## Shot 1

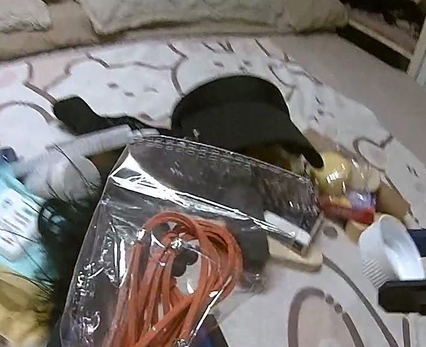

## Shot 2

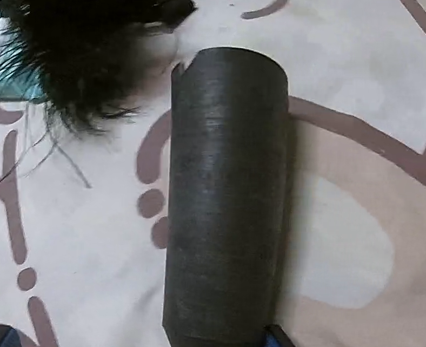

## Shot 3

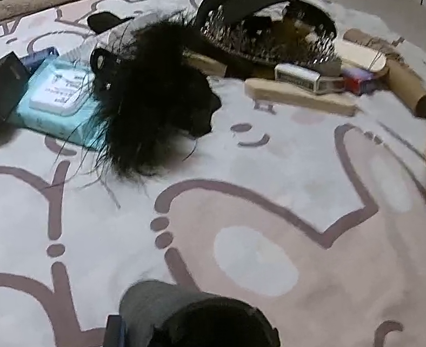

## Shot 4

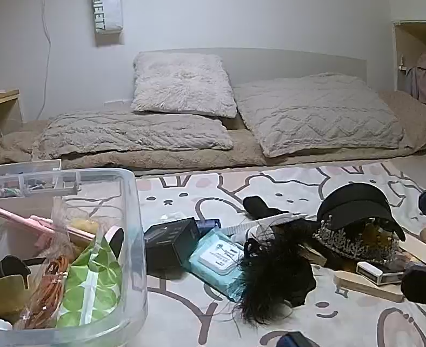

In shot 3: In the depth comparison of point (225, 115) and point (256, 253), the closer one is point (256, 253).
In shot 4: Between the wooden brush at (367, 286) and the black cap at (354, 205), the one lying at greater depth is the black cap.
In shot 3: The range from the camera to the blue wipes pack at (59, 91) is thirty-three centimetres.
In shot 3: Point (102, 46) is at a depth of thirty-three centimetres.
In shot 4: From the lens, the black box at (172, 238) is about fifty-five centimetres away.
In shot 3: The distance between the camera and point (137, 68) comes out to twenty-nine centimetres.
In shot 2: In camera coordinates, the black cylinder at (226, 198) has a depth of ten centimetres.
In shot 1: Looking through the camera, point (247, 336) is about twenty-seven centimetres away.
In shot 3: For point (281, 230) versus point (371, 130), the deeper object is point (371, 130).
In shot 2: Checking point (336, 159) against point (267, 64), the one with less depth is point (267, 64).
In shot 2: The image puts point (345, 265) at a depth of twelve centimetres.
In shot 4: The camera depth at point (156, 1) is one hundred thirty-three centimetres.
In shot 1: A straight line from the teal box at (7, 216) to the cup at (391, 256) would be thirty-three centimetres long.
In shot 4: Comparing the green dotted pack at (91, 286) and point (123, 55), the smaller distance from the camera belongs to the green dotted pack at (91, 286).
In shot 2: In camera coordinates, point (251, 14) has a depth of seventeen centimetres.
